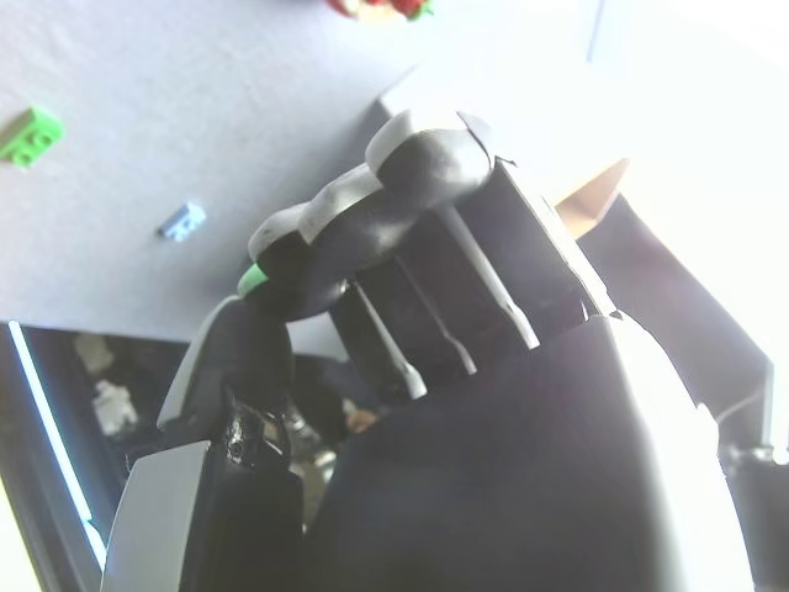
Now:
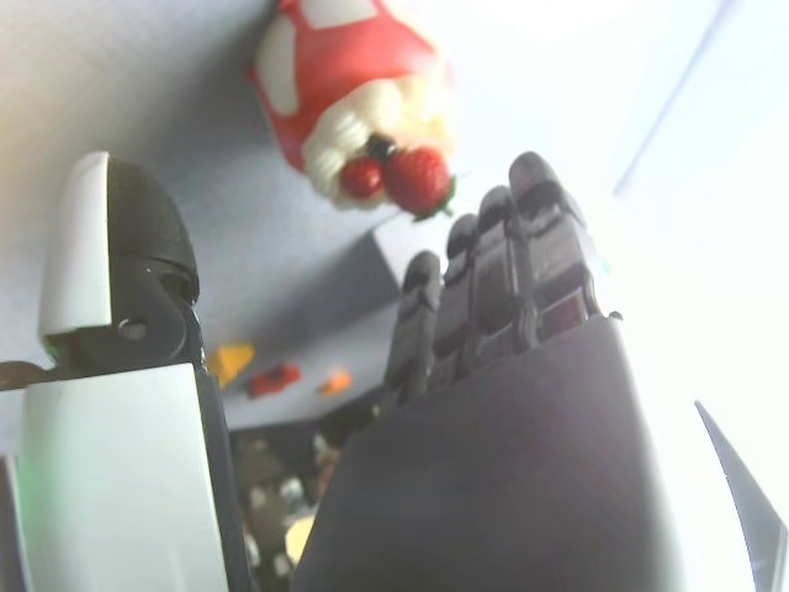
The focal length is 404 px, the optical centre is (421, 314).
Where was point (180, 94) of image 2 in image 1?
out of view
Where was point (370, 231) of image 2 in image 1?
[377, 99]
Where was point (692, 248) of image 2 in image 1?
[653, 117]
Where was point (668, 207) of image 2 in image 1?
[627, 83]
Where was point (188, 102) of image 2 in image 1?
out of view
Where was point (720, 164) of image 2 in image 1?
[659, 29]
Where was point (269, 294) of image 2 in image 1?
[303, 165]
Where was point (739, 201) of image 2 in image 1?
[681, 60]
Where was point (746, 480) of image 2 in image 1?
[735, 334]
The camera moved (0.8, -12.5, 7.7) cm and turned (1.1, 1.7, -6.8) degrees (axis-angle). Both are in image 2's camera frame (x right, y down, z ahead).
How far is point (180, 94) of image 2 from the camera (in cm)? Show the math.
Match in image 1: out of view, so can't triangulate
Estimated depth ≈ 13.5 cm
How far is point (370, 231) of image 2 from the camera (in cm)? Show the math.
Match in image 1: (377, 99)
Lens distortion: small
Corrected for the turn = (377, 99) rotated by (-1.1, -1.7, 6.8) degrees = (391, 104)
Shift in y = 104 − 231 = -127 px
Pixels from centre = 104 − 314 = -210 px
Depth = (focal length × move down − pixels from centre × move ahead) ÷ shift = (404 × (-12.5) − (-210) × 7.7) ÷ (-127) = (-5050 − (-1617)) ÷ (-127) = -3433 ÷ (-127) = 27.0 cm
